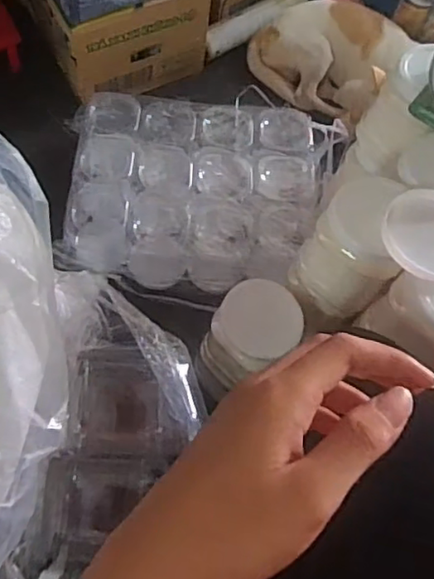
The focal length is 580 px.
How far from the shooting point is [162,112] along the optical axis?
95.2 cm

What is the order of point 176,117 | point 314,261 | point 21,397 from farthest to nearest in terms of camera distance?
point 176,117
point 314,261
point 21,397

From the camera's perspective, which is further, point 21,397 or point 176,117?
point 176,117

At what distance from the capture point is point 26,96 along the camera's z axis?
112.2 centimetres

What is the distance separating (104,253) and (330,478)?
688mm

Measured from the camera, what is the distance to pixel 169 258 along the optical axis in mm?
995

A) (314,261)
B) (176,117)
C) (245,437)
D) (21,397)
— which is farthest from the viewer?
(176,117)

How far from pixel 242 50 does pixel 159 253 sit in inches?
19.62

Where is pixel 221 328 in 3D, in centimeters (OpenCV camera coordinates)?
(0.1, 3.9, 70.0)

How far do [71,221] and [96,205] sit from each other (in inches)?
2.30

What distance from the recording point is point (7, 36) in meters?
1.068

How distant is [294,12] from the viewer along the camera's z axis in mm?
1126

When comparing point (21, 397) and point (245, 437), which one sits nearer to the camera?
point (245, 437)

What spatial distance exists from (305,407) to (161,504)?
80 mm

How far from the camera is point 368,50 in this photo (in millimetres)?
1124

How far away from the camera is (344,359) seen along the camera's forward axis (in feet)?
1.000

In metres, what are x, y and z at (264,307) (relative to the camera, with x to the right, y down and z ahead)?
(0.049, 0.014, 0.686)

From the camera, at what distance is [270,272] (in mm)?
918

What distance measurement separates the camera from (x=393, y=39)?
1.115 m

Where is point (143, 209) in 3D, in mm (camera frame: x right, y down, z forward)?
(-123, -134, 932)

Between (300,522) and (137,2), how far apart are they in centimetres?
88.6

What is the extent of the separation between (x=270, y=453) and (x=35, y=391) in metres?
0.163
